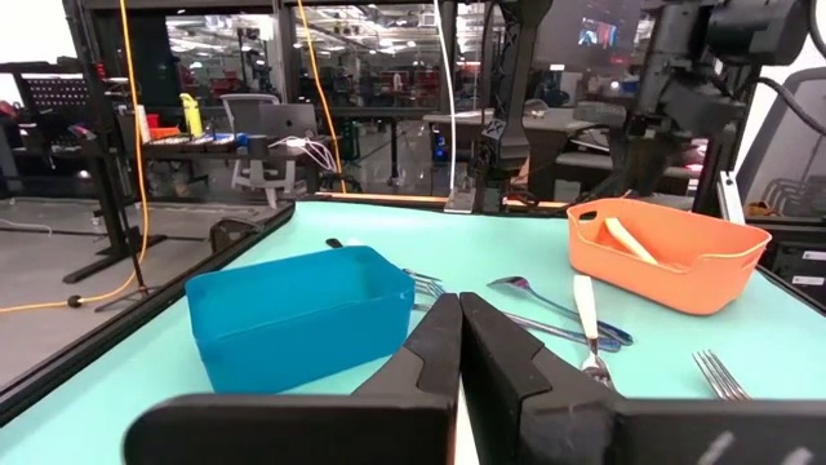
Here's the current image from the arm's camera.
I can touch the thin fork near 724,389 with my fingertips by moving 24.1 cm to the right, 17.8 cm down and 18.0 cm forward.
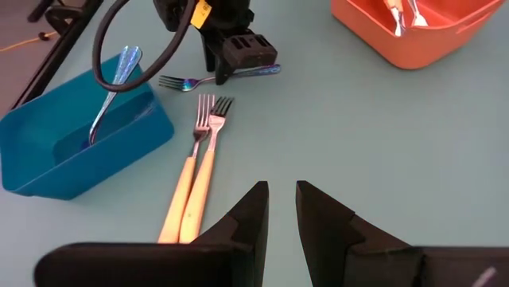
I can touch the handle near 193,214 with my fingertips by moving 7.9 cm to the left, 10.8 cm down and 13.9 cm forward.
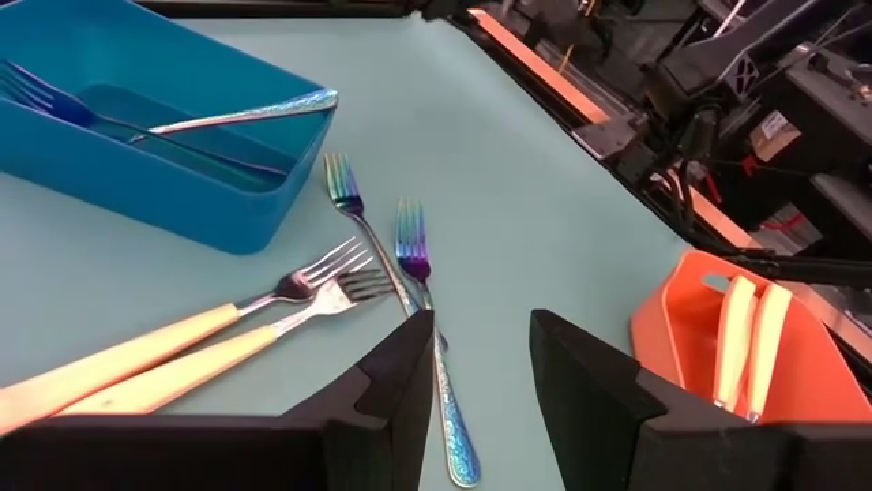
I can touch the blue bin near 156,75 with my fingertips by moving 22.6 cm to the left, 6.6 cm up and 25.7 cm forward.
